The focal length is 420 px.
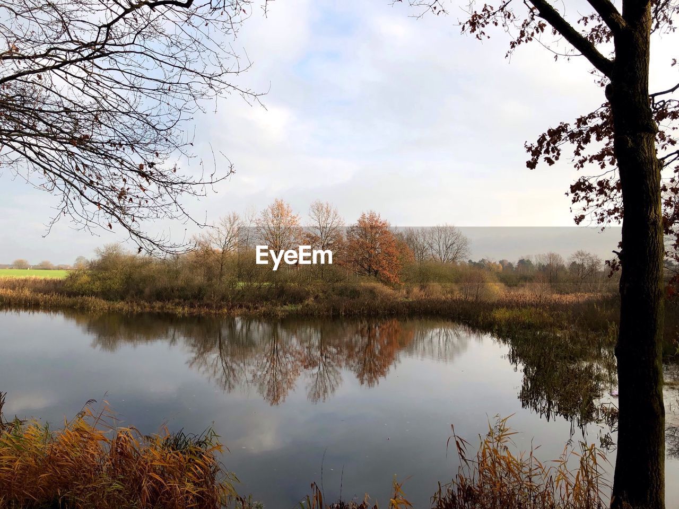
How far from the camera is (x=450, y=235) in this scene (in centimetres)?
4478

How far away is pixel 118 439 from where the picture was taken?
442cm

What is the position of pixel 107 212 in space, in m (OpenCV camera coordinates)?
(-2.56, -0.46, 4.64)

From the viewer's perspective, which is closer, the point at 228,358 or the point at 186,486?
the point at 186,486

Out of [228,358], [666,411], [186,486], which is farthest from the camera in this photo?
[228,358]

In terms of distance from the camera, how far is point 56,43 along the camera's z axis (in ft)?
14.0

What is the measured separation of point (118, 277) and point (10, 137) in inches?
942

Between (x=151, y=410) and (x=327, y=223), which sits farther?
(x=327, y=223)

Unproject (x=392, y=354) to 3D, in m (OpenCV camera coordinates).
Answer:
(1.63, 3.08, 12.96)

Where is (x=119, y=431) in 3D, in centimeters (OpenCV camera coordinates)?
(-258, 207, 493)

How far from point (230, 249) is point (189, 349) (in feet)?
47.5

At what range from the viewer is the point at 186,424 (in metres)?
6.92

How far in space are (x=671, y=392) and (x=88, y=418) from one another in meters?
10.4

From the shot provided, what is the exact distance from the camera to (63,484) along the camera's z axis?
3.75 metres

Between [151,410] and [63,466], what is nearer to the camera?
[63,466]

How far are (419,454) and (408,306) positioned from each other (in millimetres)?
17679

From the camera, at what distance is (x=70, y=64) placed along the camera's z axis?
14.5 feet

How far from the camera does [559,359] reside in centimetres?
1017

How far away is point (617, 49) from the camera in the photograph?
10.9 ft

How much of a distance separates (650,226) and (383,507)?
3.71m

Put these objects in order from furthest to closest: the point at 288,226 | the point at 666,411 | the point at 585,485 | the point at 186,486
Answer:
the point at 288,226, the point at 666,411, the point at 585,485, the point at 186,486

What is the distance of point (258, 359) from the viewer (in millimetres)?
12281

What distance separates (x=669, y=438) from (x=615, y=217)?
324cm
